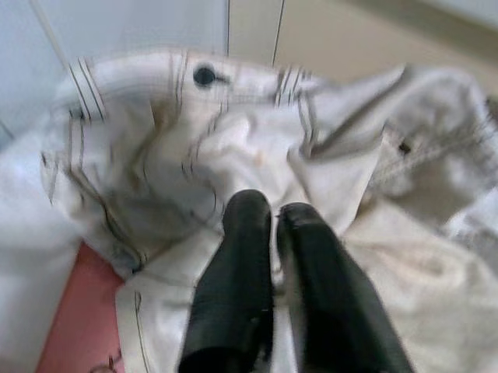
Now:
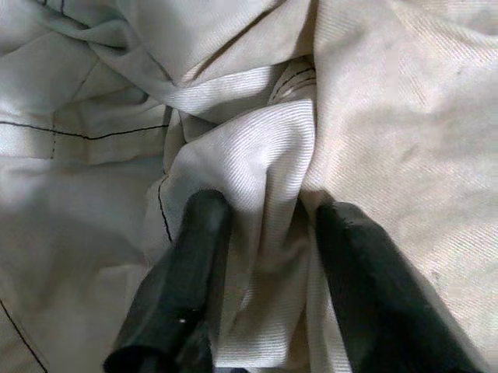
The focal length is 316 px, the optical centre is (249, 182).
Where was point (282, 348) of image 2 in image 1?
out of view
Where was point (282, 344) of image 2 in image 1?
out of view
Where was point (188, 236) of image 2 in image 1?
on the gripper
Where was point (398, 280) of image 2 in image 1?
on the gripper
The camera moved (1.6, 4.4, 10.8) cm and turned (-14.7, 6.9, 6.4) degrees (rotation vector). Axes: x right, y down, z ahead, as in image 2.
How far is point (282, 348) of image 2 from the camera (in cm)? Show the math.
Match in image 1: out of view, so can't triangulate
Estimated depth: about 9.7 cm
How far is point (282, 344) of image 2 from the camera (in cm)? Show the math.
Match in image 1: out of view, so can't triangulate
Estimated depth: about 9.7 cm
